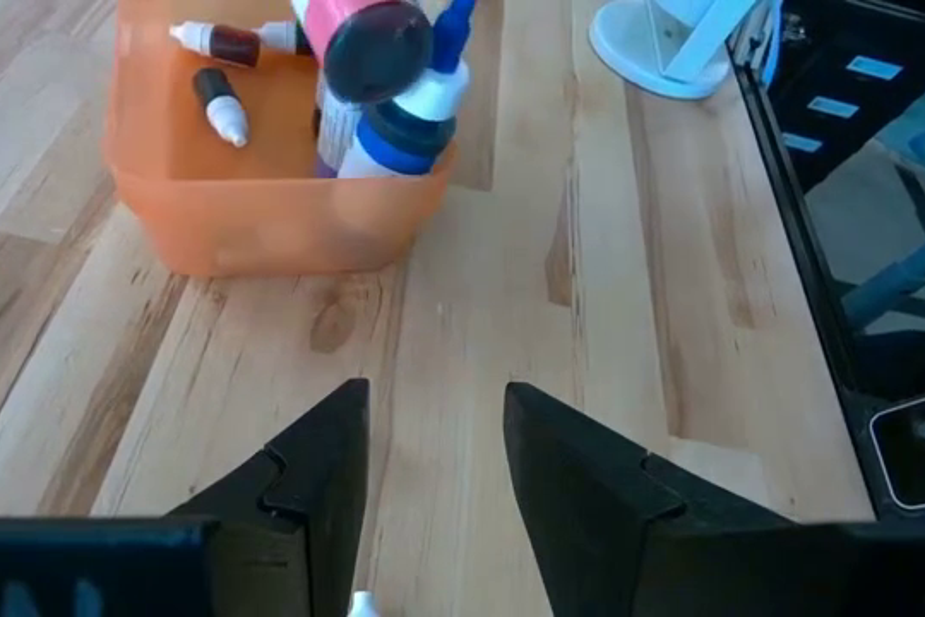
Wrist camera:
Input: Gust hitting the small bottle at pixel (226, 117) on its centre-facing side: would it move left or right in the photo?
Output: left
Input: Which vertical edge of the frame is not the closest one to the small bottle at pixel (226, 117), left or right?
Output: right
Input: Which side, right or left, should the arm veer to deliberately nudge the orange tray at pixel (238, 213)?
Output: left
